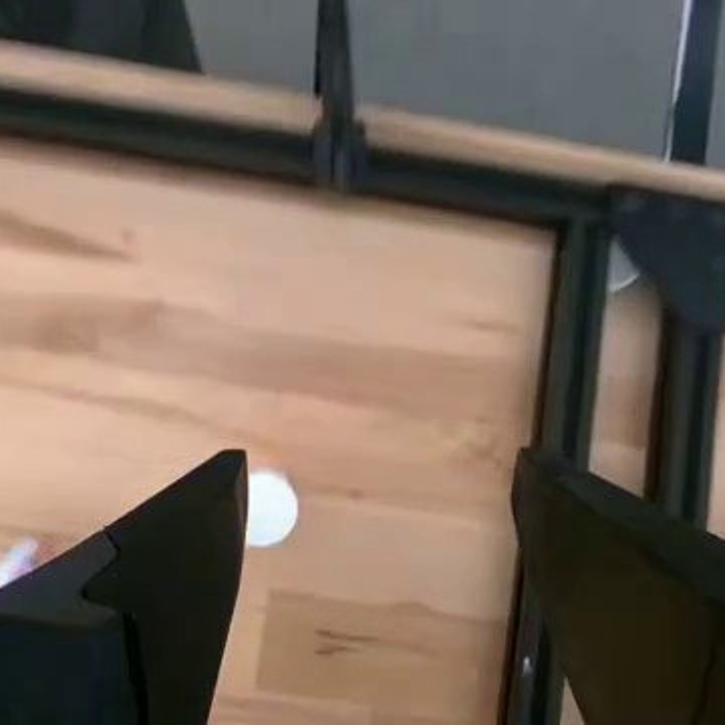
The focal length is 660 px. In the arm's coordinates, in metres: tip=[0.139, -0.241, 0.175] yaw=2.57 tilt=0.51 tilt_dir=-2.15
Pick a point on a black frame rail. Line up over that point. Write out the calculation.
Black frame rail: at (673, 230)
Where the gripper would land: (343, 474)
Gap right in the picture ≈ 0.144 m
Gap up in the picture ≈ 0.106 m
Picture right, in the arm's axes = (cos(yaw), sin(yaw)) = (cos(2.57), sin(2.57)) = (-0.841, 0.541)
Picture up, in the arm's axes = (-sin(yaw), cos(yaw)) = (-0.541, -0.841)
Move = gap right × picture right + gap up × picture up = 0.144 × (-0.841, 0.541) + 0.106 × (-0.541, -0.841) = (-0.178, -0.011) m
Goal = tip + move = (0.139, -0.241) + (-0.178, -0.011) = (-0.039, -0.252) m
Distance to move = √((-0.178)² + (-0.011)²) = 0.178 m
Lined up to begin with (within 0.02 m)? 0.178 ≥ 0.02, so no
